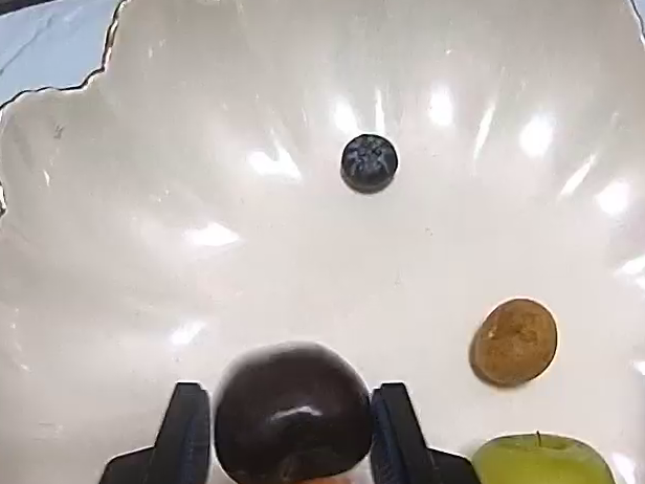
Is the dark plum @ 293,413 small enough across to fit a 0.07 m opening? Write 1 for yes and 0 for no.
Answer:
1
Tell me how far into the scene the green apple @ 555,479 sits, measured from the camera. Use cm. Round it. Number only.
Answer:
15
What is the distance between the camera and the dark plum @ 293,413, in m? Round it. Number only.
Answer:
0.11
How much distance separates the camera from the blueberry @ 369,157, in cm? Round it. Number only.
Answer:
24
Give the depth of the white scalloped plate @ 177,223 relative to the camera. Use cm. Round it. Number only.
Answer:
23
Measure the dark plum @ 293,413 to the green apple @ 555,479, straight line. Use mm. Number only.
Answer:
85
